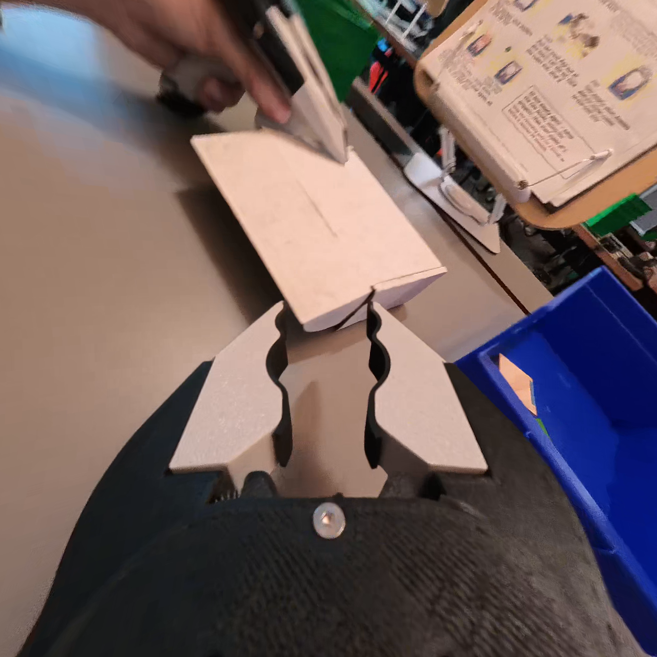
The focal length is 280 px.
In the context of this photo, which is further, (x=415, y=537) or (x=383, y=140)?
(x=383, y=140)

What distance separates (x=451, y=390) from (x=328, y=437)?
0.107 metres

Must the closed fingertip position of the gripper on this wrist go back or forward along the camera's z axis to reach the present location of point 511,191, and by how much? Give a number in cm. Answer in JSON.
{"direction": "forward", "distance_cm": 20.5}

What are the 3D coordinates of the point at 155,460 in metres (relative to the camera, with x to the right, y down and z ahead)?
(-0.039, 0.030, 0.063)

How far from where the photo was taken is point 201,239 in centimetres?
19.6

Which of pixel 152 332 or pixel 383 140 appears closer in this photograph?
pixel 152 332

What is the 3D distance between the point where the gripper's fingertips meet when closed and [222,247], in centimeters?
10.3

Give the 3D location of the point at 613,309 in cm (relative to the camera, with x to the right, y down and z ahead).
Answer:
(35.4, -2.4, 34.3)

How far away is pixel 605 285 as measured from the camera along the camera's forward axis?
1.124 feet

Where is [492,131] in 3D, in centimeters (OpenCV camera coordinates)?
(21.9, -26.3, 36.9)

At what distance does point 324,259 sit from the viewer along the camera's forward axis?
17.6 cm

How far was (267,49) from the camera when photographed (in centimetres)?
17.5

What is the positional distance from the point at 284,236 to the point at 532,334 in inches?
15.26

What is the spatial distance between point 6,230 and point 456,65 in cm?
53.4

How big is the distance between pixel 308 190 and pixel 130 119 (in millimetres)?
159

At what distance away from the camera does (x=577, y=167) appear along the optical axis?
332mm

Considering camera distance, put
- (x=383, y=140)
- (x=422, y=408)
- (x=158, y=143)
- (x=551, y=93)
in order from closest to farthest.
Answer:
1. (x=422, y=408)
2. (x=158, y=143)
3. (x=551, y=93)
4. (x=383, y=140)

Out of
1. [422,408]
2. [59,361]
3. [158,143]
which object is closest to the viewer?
[422,408]

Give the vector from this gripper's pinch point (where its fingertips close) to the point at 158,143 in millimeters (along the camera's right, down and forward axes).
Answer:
(-137, -134, 70)

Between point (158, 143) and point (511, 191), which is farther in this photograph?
point (511, 191)

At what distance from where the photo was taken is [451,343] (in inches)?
11.21

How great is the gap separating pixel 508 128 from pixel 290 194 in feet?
1.166

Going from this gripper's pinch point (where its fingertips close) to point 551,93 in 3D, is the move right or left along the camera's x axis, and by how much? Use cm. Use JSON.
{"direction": "right", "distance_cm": 27.7}

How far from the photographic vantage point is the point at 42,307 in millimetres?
132

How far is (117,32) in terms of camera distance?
187 millimetres

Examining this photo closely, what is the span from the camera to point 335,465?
163 millimetres
